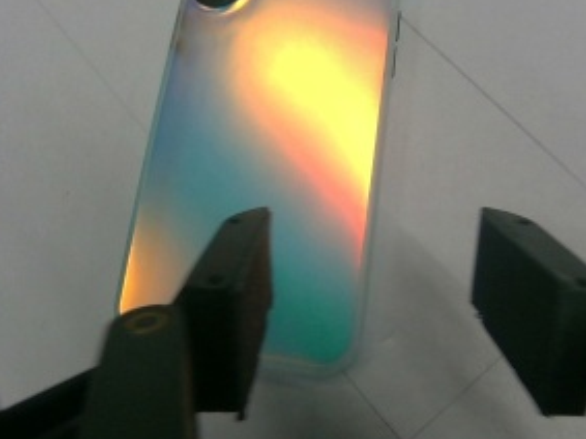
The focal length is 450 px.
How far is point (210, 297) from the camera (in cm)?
6.8
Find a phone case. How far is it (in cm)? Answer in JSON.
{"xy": [268, 133], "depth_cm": 15.0}
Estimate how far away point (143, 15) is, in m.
0.165
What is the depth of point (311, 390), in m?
0.134
